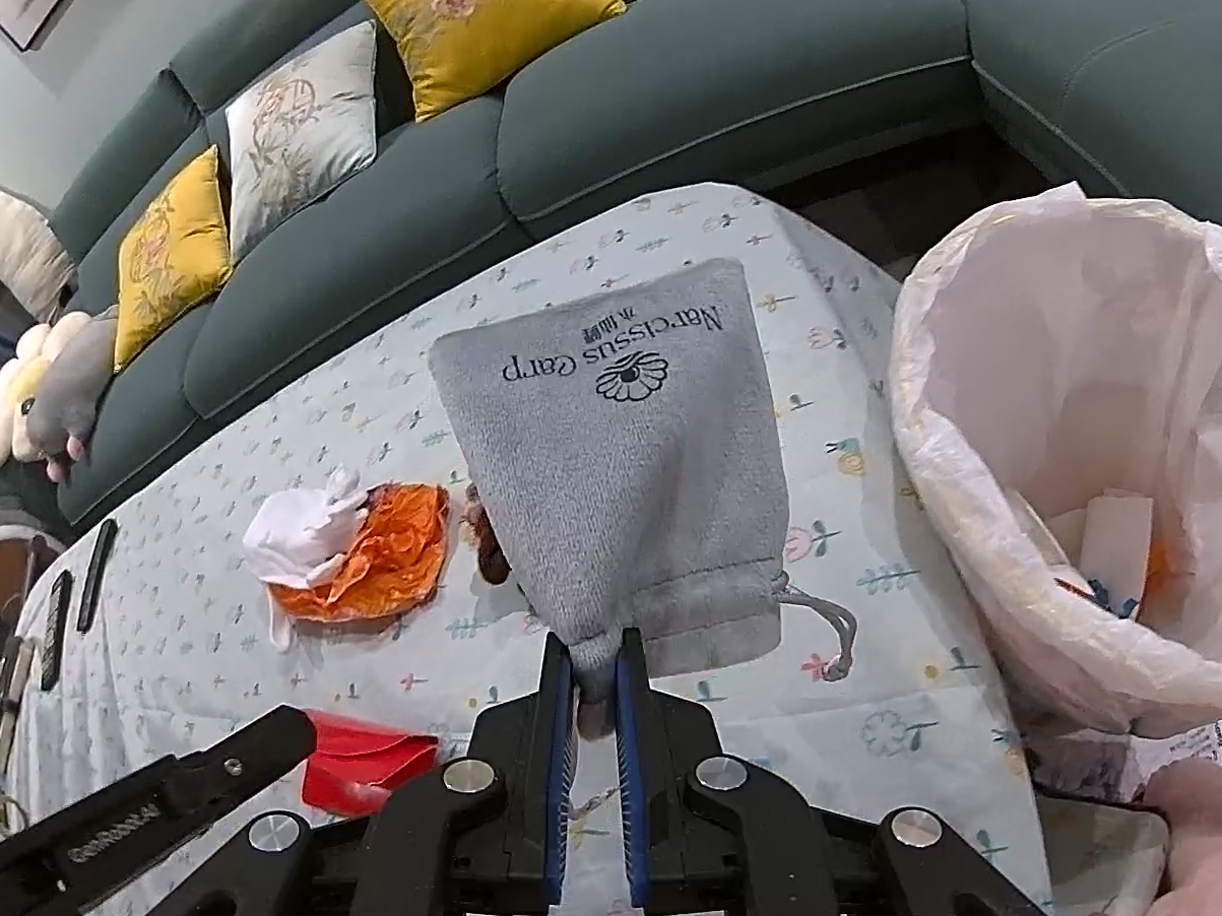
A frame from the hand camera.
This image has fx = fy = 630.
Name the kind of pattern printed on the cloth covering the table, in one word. floral
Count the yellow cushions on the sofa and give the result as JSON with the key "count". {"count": 2}
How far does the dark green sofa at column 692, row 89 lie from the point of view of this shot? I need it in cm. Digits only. 66.2
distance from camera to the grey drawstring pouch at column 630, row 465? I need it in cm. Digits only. 11.5
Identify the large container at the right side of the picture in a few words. a lined trash bin
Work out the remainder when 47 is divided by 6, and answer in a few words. the remainder is 5
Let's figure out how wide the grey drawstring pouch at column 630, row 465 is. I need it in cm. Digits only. 6.1
